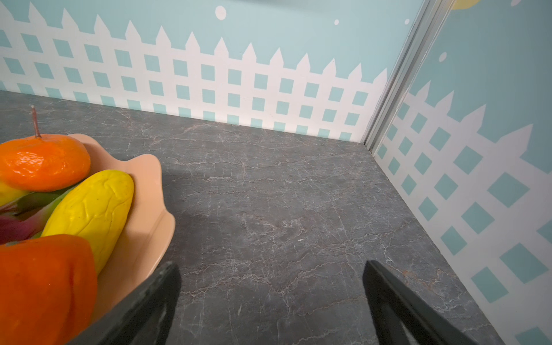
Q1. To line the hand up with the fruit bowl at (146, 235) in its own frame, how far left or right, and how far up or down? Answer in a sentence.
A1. The in-plane displacement from the gripper axis to the fruit bowl at (146, 235) amounts to 11.3 cm to the left and 4.7 cm down.

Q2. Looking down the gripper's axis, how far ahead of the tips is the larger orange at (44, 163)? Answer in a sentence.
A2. In the pointing direction, the distance still to close between the jaws and the larger orange at (44, 163) is 9.3 cm.

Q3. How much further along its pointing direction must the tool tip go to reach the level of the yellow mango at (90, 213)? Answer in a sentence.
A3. Measured along the approach axis, the fingertips are short of the yellow mango at (90, 213) by 6.5 cm.

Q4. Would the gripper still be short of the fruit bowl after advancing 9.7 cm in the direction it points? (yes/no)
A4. No.

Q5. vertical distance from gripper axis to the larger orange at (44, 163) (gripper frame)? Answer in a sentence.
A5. Relative to where the jaws point in the wrist view, the larger orange at (44, 163) is 1.2 cm up.

